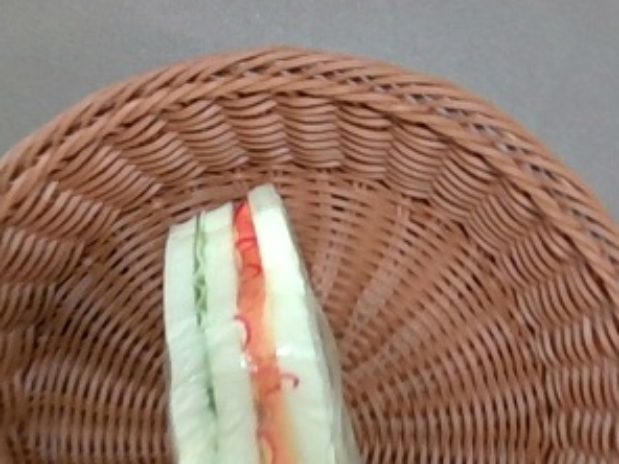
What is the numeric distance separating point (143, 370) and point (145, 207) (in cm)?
6.7

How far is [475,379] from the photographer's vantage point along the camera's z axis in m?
0.326

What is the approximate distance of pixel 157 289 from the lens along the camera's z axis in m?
0.329

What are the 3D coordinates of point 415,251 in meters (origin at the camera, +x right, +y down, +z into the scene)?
(0.043, 0.009, 0.330)

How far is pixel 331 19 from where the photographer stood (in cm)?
34.0

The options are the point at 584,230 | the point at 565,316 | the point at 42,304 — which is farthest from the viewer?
the point at 42,304

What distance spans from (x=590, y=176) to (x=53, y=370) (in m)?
0.238

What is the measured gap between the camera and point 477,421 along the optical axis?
0.326 meters

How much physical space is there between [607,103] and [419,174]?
90 millimetres

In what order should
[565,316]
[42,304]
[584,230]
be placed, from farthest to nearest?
[42,304]
[565,316]
[584,230]

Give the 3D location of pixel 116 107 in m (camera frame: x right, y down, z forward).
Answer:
(-0.066, -0.042, 0.287)

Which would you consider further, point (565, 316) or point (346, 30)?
point (346, 30)

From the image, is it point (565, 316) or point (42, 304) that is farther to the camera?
point (42, 304)

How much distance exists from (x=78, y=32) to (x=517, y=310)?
0.211 metres

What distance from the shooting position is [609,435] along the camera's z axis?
0.986 ft

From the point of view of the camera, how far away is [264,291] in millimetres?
270

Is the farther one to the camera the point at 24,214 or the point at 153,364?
the point at 153,364

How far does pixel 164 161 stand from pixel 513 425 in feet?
0.576

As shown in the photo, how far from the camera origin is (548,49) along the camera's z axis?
33.9cm

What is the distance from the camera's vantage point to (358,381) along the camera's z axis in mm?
326

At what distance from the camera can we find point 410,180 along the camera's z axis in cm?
32.0

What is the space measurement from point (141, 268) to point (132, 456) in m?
0.079

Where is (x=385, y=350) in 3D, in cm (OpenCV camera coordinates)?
(3.1, 4.8, 32.5)
